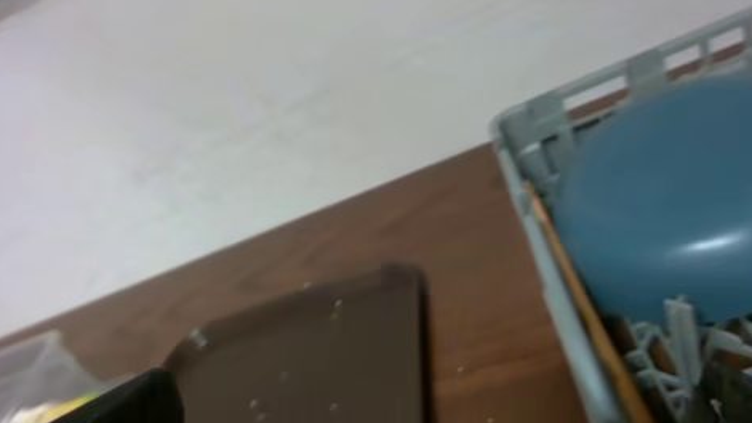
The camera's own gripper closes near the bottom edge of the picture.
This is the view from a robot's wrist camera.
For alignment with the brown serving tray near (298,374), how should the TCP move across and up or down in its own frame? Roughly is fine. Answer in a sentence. The sideways and vertical offset from the gripper's axis to the brown serving tray near (298,374) is 12 cm to the left and 26 cm down.
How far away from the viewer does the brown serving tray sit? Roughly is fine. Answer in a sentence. The depth of the brown serving tray is 48 cm.
